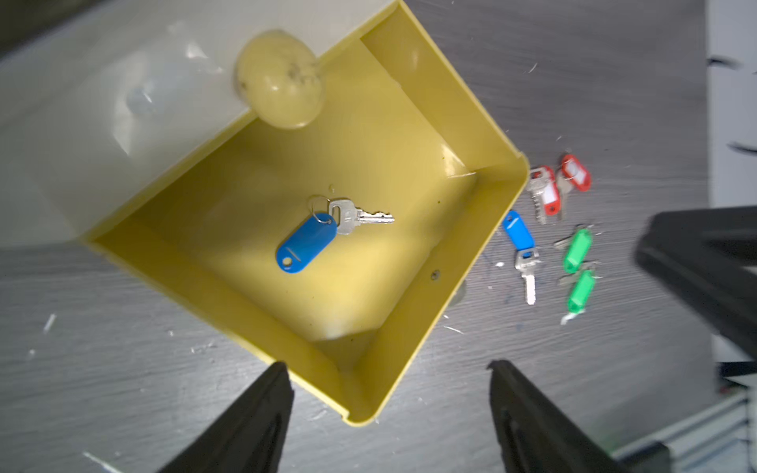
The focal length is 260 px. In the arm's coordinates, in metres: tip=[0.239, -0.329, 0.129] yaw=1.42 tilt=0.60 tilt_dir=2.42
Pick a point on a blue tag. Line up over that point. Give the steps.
Blue tag: pixel (314, 235)
Going straight down, the gripper lands at: (335, 303)
Offset right in the image: about -0.017 m
Offset up in the image: about 0.049 m
Image right, in the arm's axes = (cos(yaw), sin(yaw)) = (cos(1.42), sin(1.42)) = (0.150, 0.989)
Image up, in the arm's axes = (-sin(yaw), cos(yaw)) = (-0.989, 0.150)
Move = offset right * image right + offset up * image up = -0.017 * (0.150, 0.989) + 0.049 * (-0.989, 0.150) = (-0.051, -0.009) m
Goal = tip + move = (0.239, -0.329) + (-0.051, -0.009) = (0.188, -0.338) m
Length of the move = sqrt((-0.051)^2 + (-0.009)^2) = 0.052 m
Lined up before the move (within 0.02 m)? 0.052 >= 0.02, so no
